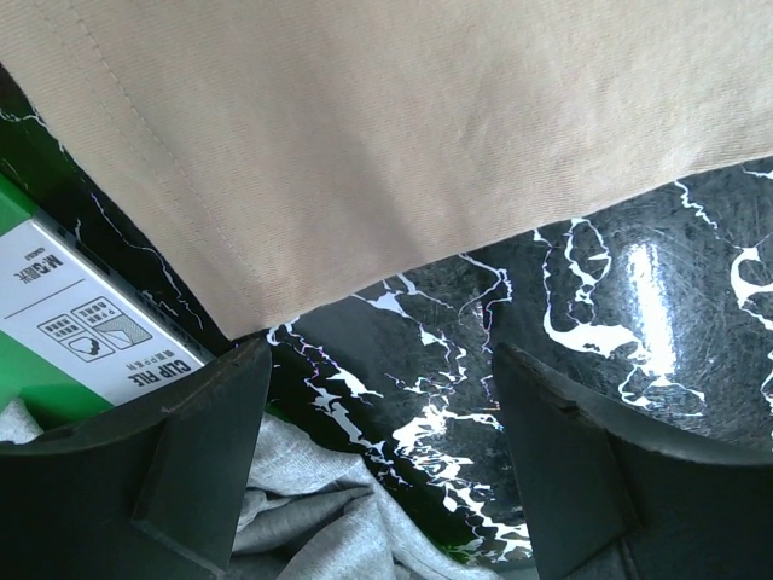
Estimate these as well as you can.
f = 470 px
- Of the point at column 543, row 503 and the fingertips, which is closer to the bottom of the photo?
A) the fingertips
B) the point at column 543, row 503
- B
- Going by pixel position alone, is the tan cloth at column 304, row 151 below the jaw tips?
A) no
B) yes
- A
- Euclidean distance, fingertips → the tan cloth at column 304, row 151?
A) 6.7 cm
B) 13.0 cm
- A
